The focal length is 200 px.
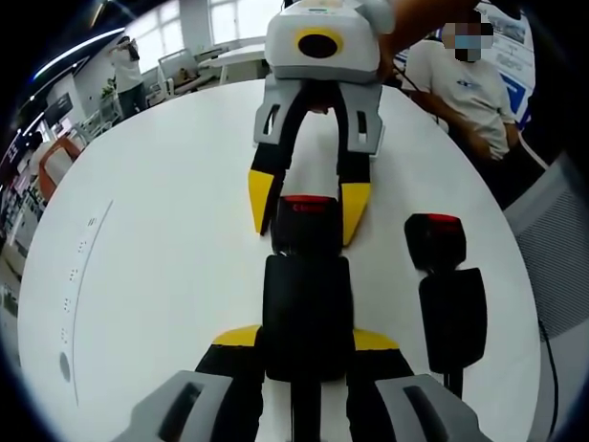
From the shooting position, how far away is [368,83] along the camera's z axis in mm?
124

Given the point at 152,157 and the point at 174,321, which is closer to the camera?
the point at 174,321

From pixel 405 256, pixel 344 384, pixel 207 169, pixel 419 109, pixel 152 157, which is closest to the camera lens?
pixel 344 384

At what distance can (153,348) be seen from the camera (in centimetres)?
10.4

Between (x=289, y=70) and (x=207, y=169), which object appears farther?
(x=207, y=169)

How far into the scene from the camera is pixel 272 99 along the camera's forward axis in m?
0.148

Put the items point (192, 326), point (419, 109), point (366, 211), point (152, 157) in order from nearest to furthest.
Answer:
point (192, 326)
point (366, 211)
point (152, 157)
point (419, 109)

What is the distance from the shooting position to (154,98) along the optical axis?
1.700 meters

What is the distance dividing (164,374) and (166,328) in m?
0.037

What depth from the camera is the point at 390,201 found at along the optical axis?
18.4 centimetres

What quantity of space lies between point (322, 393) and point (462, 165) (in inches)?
13.73

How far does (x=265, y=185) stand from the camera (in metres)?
0.154

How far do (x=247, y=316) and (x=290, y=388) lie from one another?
57mm

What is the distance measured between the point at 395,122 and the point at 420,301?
0.303 metres

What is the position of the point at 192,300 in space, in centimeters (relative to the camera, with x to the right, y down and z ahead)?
(-7.7, 5.8, 13.0)

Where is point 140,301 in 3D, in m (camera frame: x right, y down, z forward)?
(-0.132, 0.065, 0.126)

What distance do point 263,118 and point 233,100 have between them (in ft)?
0.972

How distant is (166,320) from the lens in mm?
119

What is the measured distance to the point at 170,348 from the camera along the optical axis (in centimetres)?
10.6

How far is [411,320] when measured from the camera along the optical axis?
117mm

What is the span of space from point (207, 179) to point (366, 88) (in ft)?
0.597

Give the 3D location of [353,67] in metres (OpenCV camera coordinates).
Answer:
(0.039, -0.107, 0.107)

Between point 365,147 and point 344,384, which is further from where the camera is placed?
point 365,147
